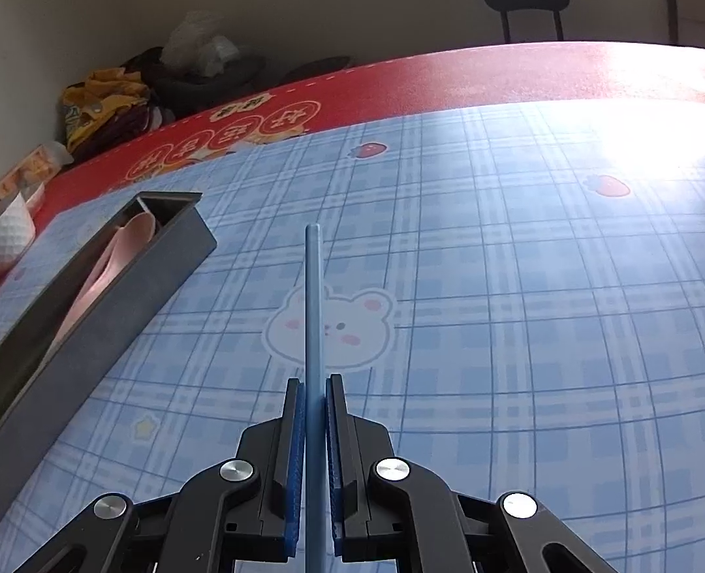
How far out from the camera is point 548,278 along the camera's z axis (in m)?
0.176

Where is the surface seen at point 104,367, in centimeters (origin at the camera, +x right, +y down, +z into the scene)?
(-15.2, 5.0, 21.2)

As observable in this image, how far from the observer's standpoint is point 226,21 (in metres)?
1.046

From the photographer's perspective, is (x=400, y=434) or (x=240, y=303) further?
(x=240, y=303)

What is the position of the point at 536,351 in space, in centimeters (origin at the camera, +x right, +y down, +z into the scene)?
(7.7, 2.6, 15.3)

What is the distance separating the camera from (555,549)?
5.5 centimetres

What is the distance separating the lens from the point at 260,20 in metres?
1.039

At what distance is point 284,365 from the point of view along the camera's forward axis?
185 mm

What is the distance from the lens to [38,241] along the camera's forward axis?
0.447 m

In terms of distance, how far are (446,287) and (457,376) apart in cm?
4.9

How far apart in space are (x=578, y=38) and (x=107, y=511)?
4.529 feet

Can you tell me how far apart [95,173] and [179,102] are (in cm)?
47.9

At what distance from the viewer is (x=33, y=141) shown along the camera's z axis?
770 millimetres

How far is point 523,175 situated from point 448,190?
0.167 ft

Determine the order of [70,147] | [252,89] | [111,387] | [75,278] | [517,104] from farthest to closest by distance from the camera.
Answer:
1. [252,89]
2. [70,147]
3. [517,104]
4. [75,278]
5. [111,387]

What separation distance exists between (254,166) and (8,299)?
1.130 feet

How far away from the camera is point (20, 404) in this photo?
160 mm

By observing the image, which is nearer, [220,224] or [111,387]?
[111,387]

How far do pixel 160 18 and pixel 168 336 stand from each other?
1354 mm

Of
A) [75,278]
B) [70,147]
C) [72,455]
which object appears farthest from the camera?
[70,147]

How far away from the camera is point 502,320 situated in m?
0.168

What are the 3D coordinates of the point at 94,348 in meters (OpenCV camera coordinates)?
(-0.153, 0.036, 0.203)

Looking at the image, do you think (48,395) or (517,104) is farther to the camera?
(517,104)
